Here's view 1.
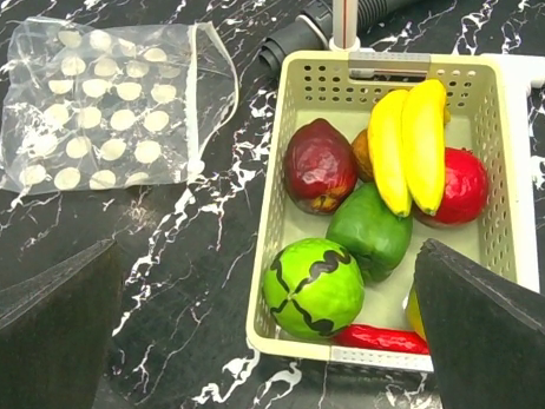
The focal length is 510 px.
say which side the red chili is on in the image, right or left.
Right
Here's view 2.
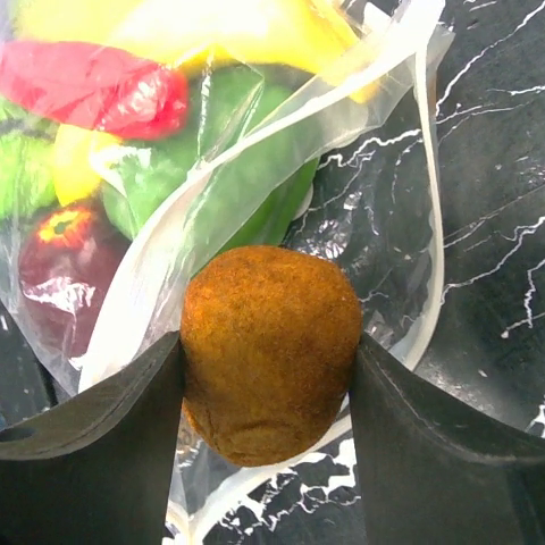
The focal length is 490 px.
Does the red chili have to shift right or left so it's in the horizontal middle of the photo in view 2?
Right
